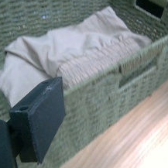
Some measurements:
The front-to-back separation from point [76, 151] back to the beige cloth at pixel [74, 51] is 70 mm.
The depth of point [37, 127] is 72 mm.
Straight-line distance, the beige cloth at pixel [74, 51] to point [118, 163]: 187 mm.
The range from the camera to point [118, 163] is 215 mm.
